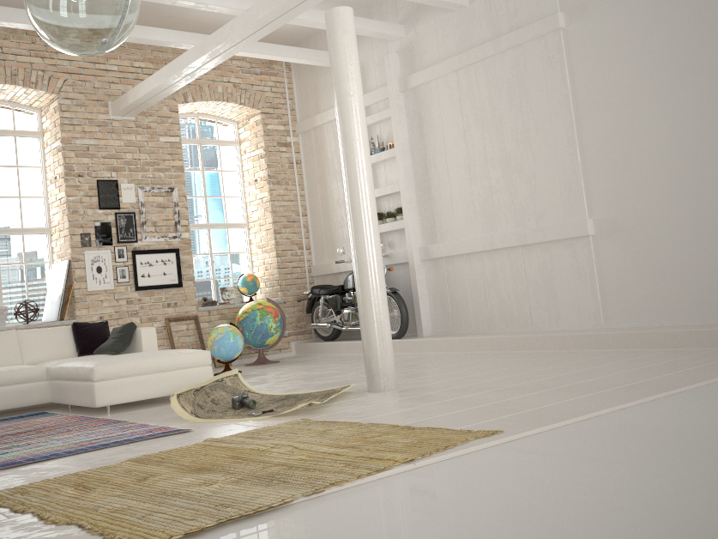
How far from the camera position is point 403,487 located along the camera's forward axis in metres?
3.13

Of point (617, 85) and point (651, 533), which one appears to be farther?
point (617, 85)

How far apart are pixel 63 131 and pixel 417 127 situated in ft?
15.0

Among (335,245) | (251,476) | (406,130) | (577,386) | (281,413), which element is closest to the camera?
(251,476)

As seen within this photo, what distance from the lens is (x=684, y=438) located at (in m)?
3.66

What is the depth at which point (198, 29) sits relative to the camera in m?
10.6

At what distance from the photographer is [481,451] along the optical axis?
3686 millimetres

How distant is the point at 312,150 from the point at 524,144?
3792mm

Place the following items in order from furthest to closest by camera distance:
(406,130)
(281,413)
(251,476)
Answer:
(406,130), (281,413), (251,476)

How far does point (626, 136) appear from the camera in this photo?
26.6 feet

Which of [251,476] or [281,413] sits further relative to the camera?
[281,413]

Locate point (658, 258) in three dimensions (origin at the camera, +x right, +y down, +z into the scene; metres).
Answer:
(2.89, -0.11, 7.96)

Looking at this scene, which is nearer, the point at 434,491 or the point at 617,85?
the point at 434,491

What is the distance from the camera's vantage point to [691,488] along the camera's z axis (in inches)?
111

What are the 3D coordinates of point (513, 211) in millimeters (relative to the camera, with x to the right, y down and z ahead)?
(1752, -672, 9129)

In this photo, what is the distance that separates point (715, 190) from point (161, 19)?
693cm

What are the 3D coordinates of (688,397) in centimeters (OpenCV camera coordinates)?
(188, 73, 475)

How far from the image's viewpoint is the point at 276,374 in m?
8.48

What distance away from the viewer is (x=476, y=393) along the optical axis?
5540mm

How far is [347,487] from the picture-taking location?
317cm

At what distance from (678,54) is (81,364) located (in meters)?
6.23

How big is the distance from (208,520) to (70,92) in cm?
808

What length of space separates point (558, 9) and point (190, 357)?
543 cm
